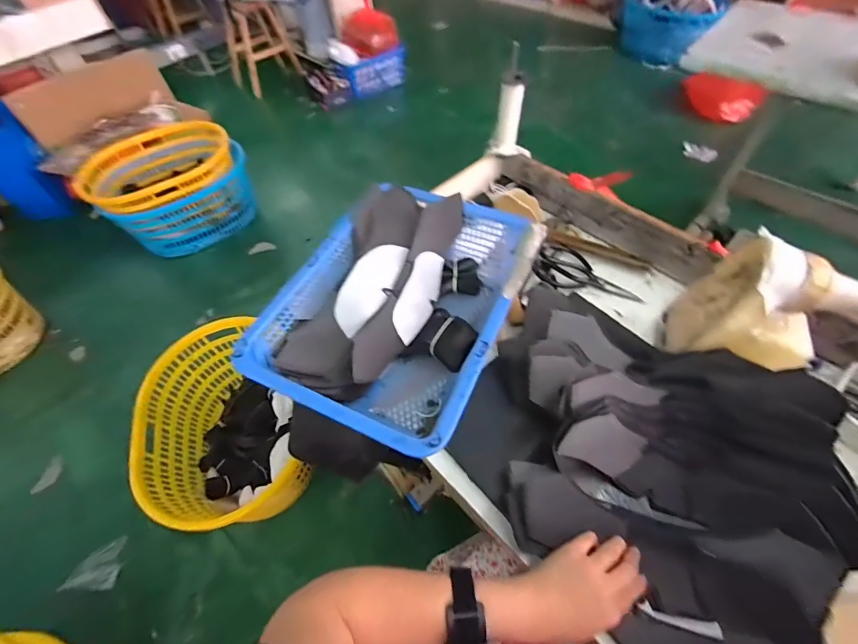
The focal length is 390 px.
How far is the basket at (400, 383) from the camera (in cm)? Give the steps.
Opposite edges: (468, 201), (353, 429)
Physical size ≈ 38.0 cm
Apparent size = √((468 - 353)² + (429 - 201)²) = 255 px
Distance = focal length × physical size / apparent size = 390 × 38.0 / 255 = 58.1 cm
